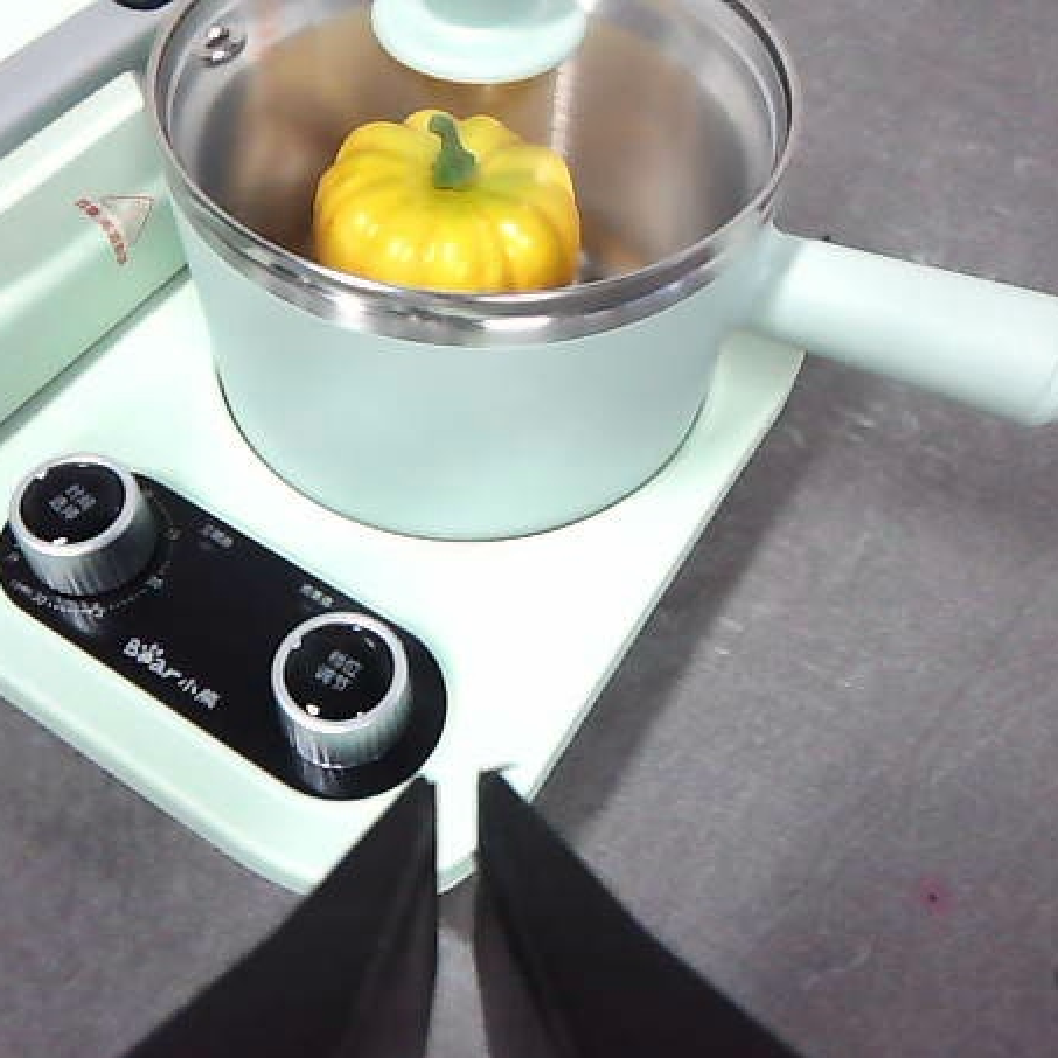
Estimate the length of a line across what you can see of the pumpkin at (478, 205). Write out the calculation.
Actual span ≈ 7.5 cm
Edges: (317, 189), (577, 215)
Span in the image = √((577 - 317)² + (215 - 189)²) = 261 px
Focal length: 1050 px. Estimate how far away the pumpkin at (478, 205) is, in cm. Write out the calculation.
Depth = focal length · actual span / span in the image = 1050 · 7.5 / 261 = 30.2 cm
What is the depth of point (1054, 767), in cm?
32.1
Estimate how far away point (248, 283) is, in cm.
24.1
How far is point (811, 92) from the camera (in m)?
0.499
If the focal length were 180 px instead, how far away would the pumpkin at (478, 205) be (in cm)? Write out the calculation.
Depth = focal length · actual span / span in the image = 180 · 7.5 / 261 = 5.2 cm
